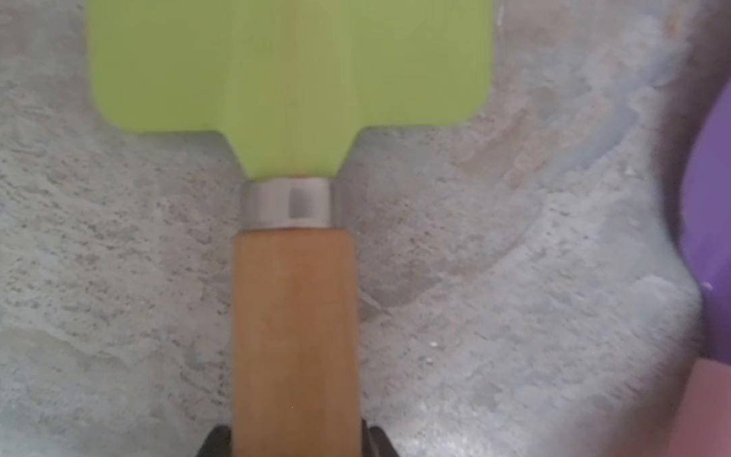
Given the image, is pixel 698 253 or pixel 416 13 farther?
pixel 698 253

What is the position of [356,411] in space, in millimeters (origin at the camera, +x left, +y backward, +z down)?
(2, -83, 30)

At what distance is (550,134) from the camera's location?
9.6 cm

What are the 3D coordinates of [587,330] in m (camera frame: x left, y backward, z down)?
(-0.046, -0.107, 0.020)

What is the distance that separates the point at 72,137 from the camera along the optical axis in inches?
3.22

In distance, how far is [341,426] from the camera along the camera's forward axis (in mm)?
79

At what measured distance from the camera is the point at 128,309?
91mm

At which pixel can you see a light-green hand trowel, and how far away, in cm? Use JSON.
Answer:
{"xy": [287, 5], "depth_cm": 7.6}

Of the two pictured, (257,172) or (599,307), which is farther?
(599,307)

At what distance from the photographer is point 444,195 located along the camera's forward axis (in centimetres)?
9.6

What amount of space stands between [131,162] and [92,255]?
2.0 cm

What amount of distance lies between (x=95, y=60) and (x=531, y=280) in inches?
3.84

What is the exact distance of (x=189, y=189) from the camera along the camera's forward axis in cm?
8.7

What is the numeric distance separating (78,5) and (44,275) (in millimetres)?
52

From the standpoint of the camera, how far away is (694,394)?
0.354ft

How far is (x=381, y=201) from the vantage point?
0.309 ft

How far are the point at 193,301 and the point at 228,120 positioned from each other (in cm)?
3.7
